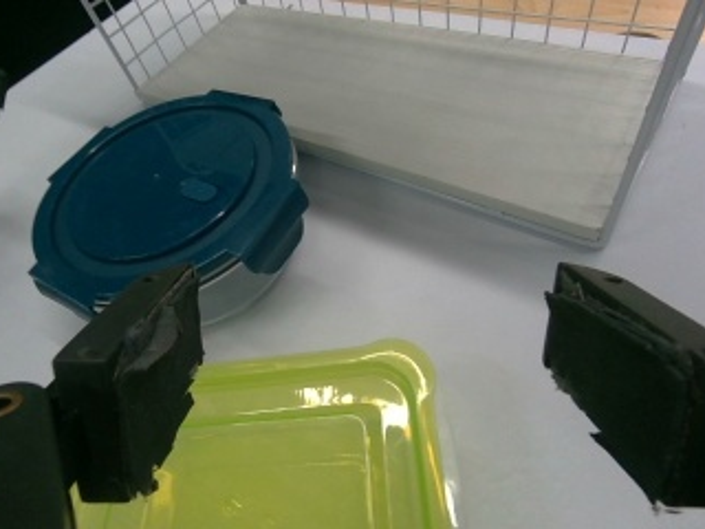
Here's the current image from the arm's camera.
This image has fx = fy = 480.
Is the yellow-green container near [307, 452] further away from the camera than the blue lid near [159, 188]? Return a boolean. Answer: false
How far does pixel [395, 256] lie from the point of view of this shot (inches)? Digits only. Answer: 11.1
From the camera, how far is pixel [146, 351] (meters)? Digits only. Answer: 0.074
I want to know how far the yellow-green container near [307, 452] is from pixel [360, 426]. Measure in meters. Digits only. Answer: 0.022
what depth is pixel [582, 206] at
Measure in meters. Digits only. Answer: 0.261
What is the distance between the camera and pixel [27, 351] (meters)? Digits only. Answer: 0.287
